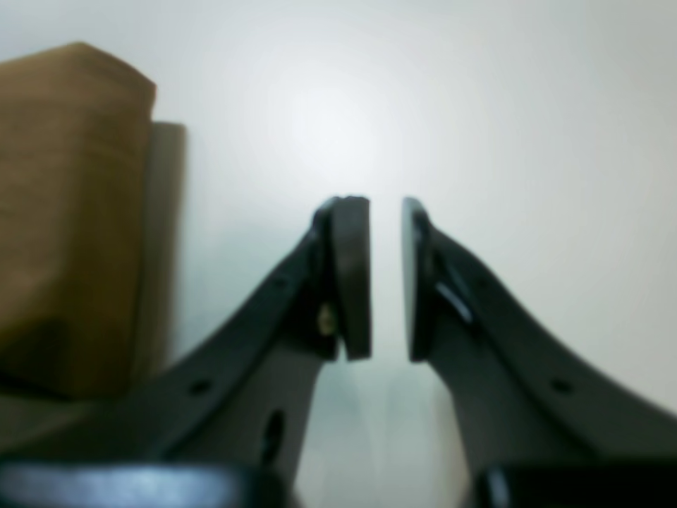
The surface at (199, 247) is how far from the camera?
Approx. 21 centimeters.
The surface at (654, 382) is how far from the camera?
Approx. 13 centimeters.
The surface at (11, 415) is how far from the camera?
Approx. 20 centimeters.
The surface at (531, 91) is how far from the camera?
Approx. 17 centimeters.
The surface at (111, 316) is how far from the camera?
Approx. 18 centimeters.
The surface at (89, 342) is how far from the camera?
Approx. 17 centimeters.
